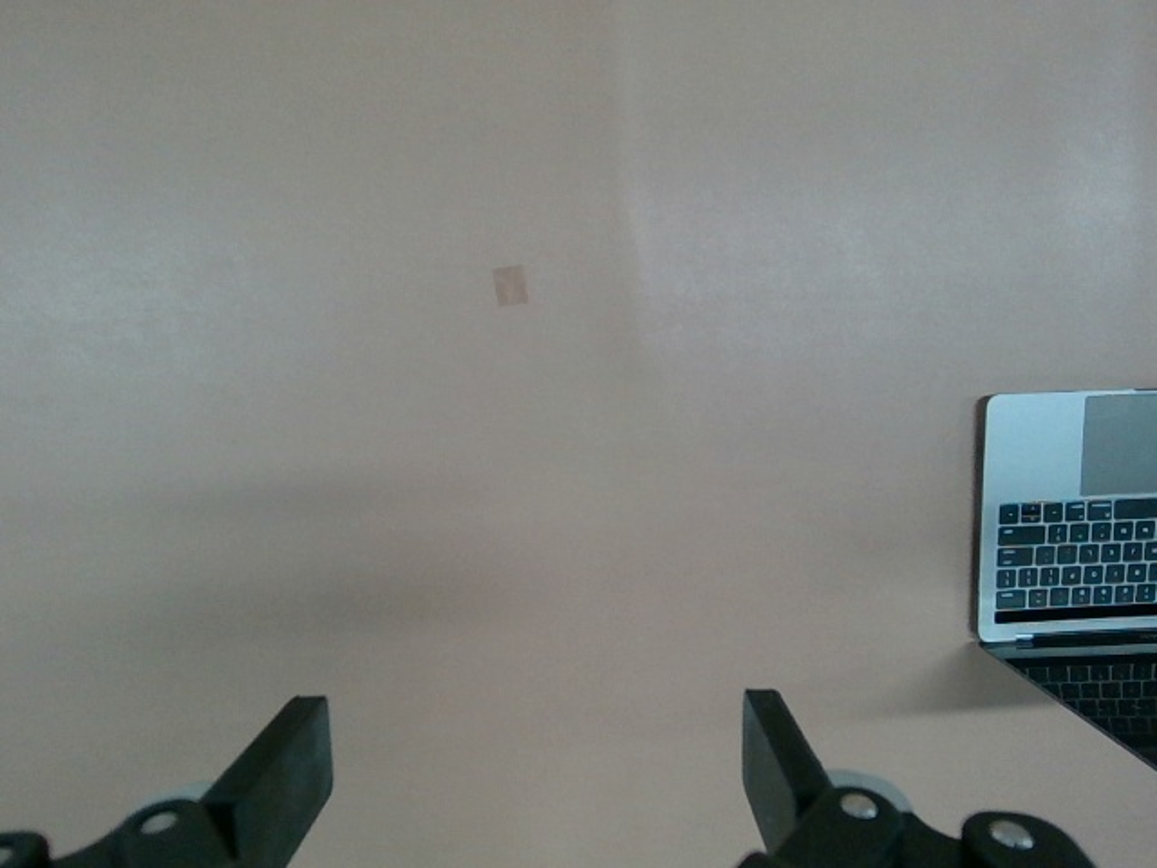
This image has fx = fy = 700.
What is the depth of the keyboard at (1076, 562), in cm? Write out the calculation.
True size ≈ 10.0 cm
Opposite edges: (1074, 502), (1078, 617)
Size in pixels = √((1078 − 1074)² + (617 − 502)²) = 115 px
Depth = focal length × true size / size in pixels = 700 × 10.0 / 115 = 60.9 cm
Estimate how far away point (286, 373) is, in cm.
54.3
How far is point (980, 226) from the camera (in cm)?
55.1
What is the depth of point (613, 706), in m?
0.59
